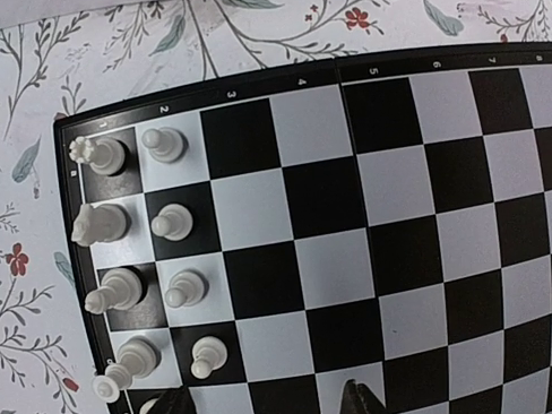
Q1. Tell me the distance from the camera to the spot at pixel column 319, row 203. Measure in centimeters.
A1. 16.5

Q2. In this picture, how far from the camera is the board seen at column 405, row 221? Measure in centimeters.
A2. 16.3

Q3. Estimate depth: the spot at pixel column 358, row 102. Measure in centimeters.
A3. 16.4

